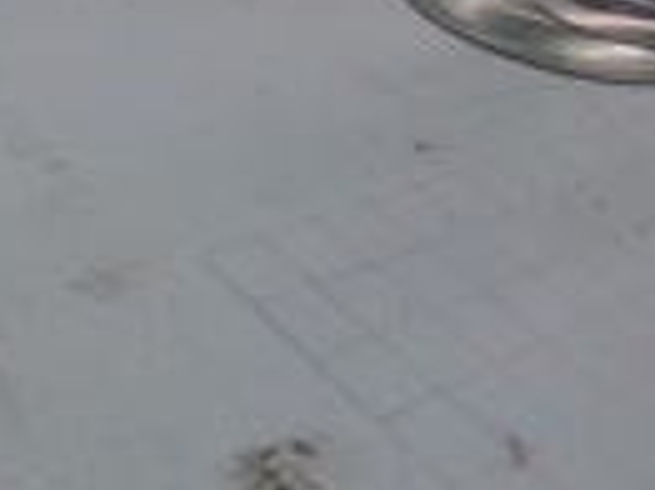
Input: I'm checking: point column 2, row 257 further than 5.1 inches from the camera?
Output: Yes
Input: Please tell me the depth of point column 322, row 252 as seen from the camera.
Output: Around 298 millimetres
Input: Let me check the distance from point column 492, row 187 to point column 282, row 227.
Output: Around 77 millimetres
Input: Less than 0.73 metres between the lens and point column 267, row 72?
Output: Yes
